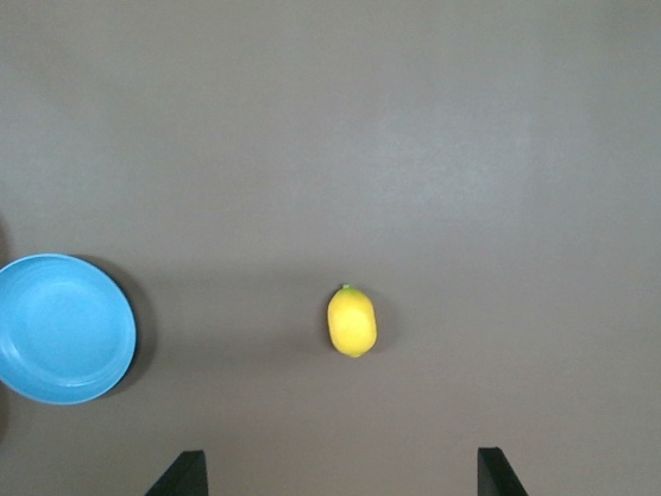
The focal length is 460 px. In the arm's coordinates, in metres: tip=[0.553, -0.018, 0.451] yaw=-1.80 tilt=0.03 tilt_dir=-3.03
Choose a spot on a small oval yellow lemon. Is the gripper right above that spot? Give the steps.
Small oval yellow lemon: at (351, 308)
Spot straight below the gripper: (358, 282)
Error right in the picture ≈ -0.009 m
Error up in the picture ≈ -0.024 m
Picture right, in the arm's axes = (cos(yaw), sin(yaw)) = (cos(-1.80), sin(-1.80)) = (-0.227, -0.974)
Picture up, in the arm's axes = (-sin(yaw), cos(yaw)) = (0.974, -0.227)
Move = error right · picture right + error up · picture up = -0.009 · (-0.227, -0.974) + (-0.024) · (0.974, -0.227) = (-0.021, 0.014) m
Target = tip + move = (0.553, -0.018) + (-0.021, 0.014) = (0.532, -0.004) m
Distance to move = √((-0.021)² + 0.014²) = 0.025 m
Lined up (within 0.02 m)? 0.025 ≥ 0.02, so no
